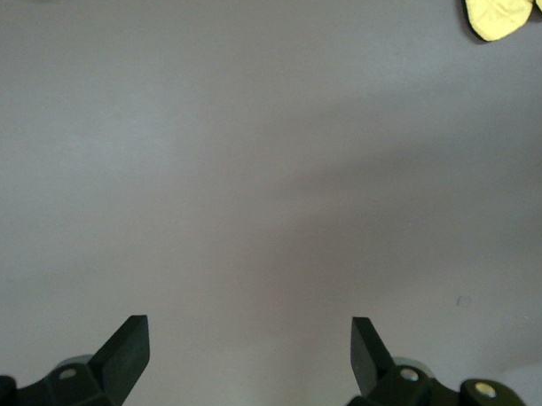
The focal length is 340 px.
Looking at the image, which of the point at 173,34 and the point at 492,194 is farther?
the point at 492,194

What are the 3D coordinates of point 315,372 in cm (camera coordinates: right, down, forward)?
(8.1, 30.9, 61.8)

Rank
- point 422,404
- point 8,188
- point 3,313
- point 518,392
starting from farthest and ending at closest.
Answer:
point 518,392, point 3,313, point 8,188, point 422,404

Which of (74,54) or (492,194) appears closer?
(74,54)

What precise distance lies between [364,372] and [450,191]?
507mm

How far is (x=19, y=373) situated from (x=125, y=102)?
49.6 cm

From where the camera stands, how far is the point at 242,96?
1.650 feet

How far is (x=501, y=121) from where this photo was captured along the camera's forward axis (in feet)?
1.76

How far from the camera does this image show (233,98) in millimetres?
503

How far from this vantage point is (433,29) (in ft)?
1.64

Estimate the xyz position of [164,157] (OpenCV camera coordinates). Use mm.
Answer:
(-159, -68, 515)

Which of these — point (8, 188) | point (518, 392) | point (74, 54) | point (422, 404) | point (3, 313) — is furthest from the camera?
point (518, 392)

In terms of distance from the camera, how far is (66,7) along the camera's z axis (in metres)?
0.46

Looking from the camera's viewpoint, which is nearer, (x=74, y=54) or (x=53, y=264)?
(x=74, y=54)

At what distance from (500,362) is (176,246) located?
639 mm

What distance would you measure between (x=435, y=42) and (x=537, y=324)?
0.54 m

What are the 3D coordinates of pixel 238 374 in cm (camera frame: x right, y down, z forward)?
(-5.9, 30.7, 60.8)

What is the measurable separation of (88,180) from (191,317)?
0.28m

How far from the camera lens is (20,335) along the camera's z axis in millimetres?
565

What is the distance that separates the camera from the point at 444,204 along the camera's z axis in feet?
1.84

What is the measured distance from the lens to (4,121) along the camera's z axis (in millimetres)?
489

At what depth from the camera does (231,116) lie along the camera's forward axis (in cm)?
50.8

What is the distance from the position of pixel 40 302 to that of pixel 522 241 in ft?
2.68
